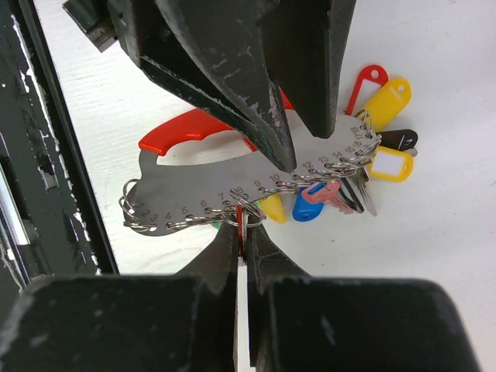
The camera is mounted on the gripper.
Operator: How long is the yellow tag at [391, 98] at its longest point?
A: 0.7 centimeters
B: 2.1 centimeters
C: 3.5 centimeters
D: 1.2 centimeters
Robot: C
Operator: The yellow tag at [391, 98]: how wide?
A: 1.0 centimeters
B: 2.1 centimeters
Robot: B
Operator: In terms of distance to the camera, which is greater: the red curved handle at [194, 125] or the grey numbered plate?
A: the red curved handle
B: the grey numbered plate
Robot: A
